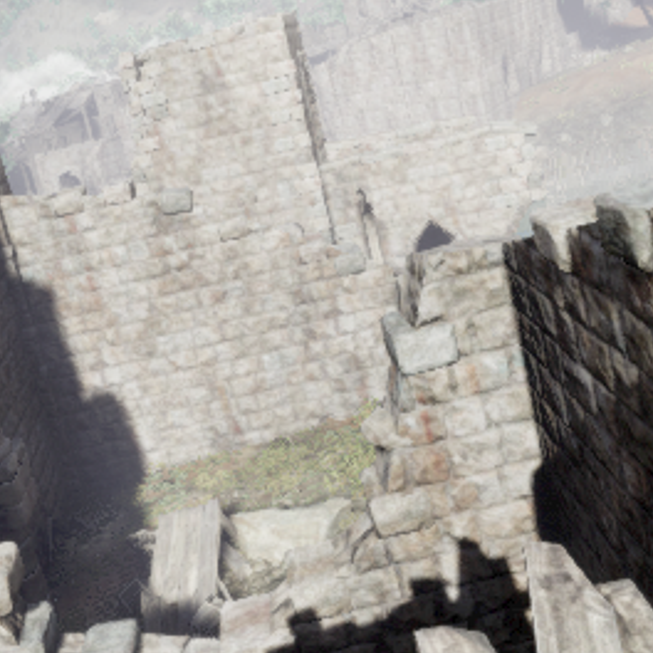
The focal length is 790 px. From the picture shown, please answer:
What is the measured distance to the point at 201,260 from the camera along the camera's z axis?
1816cm

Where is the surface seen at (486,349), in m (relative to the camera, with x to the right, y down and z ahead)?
(1.73, 0.19, 9.55)

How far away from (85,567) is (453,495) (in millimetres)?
9829

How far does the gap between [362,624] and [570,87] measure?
46.7 meters

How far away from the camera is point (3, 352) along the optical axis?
655 inches

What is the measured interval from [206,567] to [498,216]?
539 inches

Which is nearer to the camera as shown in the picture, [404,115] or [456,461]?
[456,461]

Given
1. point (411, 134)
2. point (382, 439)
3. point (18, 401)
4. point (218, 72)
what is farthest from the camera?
point (411, 134)

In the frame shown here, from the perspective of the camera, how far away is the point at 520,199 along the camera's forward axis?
23577 millimetres

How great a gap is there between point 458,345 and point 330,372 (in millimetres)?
10138

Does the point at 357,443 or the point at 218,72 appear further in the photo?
the point at 218,72

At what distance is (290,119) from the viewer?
21.7 meters

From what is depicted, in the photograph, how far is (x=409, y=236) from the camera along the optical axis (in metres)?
24.1

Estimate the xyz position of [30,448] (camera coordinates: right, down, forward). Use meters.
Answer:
(-6.58, 2.66, 17.26)

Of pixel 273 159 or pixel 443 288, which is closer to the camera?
pixel 443 288

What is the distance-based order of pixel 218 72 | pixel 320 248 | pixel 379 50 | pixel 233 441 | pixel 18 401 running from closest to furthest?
1. pixel 18 401
2. pixel 320 248
3. pixel 233 441
4. pixel 218 72
5. pixel 379 50

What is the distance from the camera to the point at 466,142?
75.5ft

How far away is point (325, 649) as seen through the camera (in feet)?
34.9

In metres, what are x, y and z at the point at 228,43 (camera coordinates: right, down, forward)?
(-2.71, -7.89, 20.95)

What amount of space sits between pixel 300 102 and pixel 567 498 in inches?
582

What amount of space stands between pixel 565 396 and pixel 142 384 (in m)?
12.5

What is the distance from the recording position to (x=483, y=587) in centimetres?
1061

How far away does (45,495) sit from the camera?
17.7m
